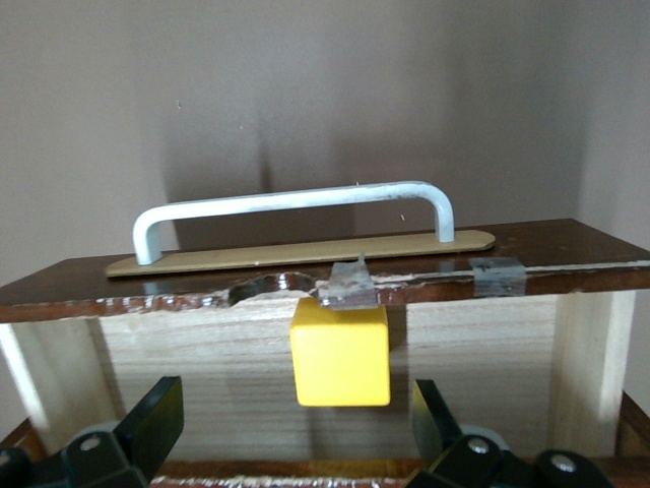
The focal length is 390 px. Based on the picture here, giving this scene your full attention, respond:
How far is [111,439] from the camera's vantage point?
10.9 centimetres

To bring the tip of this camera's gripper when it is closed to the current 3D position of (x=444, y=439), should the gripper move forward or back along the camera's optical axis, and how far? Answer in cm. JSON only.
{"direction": "back", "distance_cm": 5.1}

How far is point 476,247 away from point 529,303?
0.078 metres

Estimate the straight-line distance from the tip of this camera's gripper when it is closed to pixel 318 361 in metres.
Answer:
0.039

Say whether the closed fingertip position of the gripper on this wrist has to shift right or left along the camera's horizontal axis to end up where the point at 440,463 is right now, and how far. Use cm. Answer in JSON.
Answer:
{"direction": "right", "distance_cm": 3.9}

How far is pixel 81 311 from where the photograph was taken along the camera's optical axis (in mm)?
180

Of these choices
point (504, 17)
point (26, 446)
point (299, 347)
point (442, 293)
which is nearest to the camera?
point (442, 293)

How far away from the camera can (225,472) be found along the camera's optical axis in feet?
0.748

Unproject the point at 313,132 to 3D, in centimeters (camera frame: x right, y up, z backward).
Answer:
(-1.2, 9.5, -33.1)

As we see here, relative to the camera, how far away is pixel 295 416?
275mm

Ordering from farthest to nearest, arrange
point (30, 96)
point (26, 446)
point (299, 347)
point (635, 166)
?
point (30, 96) → point (635, 166) → point (26, 446) → point (299, 347)

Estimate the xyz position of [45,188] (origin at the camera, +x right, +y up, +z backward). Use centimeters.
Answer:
(-27.1, 5.5, -37.4)

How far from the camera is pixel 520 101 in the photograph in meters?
0.307

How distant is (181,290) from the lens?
0.180m

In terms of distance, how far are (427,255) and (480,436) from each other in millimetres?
94

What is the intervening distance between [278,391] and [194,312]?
0.260 feet

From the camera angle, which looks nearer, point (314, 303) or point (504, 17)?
point (314, 303)

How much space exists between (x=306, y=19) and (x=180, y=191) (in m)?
0.183

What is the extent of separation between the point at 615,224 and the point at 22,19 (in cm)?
52.6

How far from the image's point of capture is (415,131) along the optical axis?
0.323 m

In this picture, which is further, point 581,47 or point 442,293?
point 581,47

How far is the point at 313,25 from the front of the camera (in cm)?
30.3

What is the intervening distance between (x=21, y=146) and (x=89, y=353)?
22.5 cm

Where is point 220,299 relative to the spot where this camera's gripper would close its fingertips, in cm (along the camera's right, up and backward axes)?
(-3.6, 3.6, -1.0)

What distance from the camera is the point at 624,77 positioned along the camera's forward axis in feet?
0.964

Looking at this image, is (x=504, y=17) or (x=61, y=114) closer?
(x=504, y=17)

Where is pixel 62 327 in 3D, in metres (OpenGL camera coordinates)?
(-0.168, -0.052, -0.247)
